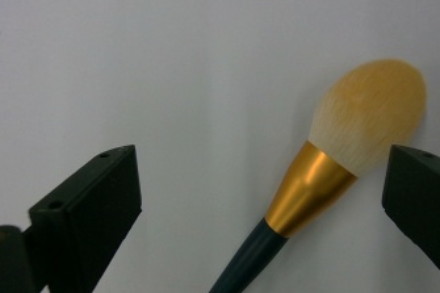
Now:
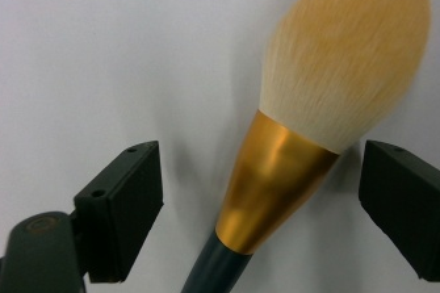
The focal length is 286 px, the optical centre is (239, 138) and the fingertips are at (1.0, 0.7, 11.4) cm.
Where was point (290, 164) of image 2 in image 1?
[323, 177]
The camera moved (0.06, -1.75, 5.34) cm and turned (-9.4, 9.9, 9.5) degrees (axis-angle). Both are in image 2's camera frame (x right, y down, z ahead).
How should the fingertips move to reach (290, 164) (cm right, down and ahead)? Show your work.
Same point in image 1: (323, 177)
Lens distortion: small
Without the rotation = (323, 177) rotated by (9.4, -9.9, -9.5) degrees = (272, 120)
Parallax in y = 120 - 164 = -44 px
Pixels from centre = 120 - 138 = -18 px
Depth = (focal length * move down - pixels from centre * move ahead) / parallax = (286 * (-1.75) - (-18) * 5.34) / (-44) = (-500.5 - (-96.12)) / (-44) = -404.38 / (-44) = 9.2 cm
Right of the camera = (x - centre x) * depth / focal length = (290 - 239) * 9.2 / 286 = 1.6 cm
Down from the camera = (y - centre y) * depth / focal length = (164 - 138) * 9.2 / 286 = 0.8 cm
Offset = (right, down, depth) - fingertips = (1.6, 0.8, 9.2) - (1.0, 0.7, 11.4) = (0.6, 0.1, -2.2) cm
Between the fingers? yes
